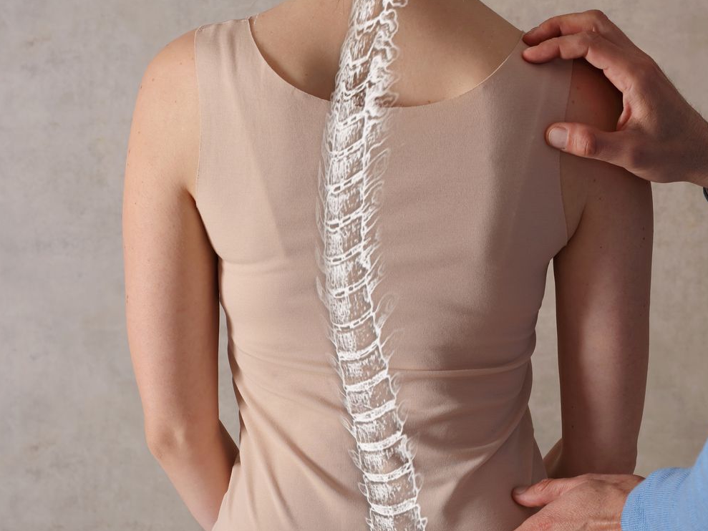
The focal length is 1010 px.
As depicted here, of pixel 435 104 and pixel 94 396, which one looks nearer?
pixel 435 104

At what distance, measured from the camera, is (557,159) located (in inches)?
37.4

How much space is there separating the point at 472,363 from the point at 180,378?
0.35m

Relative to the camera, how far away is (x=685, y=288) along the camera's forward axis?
2578mm

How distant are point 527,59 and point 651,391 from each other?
1.87m

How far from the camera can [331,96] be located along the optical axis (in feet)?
3.11

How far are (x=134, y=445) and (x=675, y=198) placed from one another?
5.06ft

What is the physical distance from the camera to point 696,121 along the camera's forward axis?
3.51 feet

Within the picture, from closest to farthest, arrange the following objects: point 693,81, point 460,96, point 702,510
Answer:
point 702,510, point 460,96, point 693,81

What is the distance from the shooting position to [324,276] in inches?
37.3

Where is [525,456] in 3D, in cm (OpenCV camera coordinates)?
(18, 20, 103)

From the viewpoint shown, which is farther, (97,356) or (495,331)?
(97,356)

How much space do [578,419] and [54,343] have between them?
1.84 metres

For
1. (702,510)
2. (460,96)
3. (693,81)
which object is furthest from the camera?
(693,81)

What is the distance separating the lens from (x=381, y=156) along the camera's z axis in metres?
0.93

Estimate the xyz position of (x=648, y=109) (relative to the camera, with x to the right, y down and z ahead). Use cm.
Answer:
(30, -16, 100)

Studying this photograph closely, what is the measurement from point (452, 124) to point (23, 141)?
1.93 metres

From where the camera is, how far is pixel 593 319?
106 centimetres

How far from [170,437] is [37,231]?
1589 mm

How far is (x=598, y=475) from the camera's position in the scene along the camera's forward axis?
37.4 inches

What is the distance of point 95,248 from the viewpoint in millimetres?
2641

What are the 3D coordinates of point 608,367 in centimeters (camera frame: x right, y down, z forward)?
(27, 11, 108)
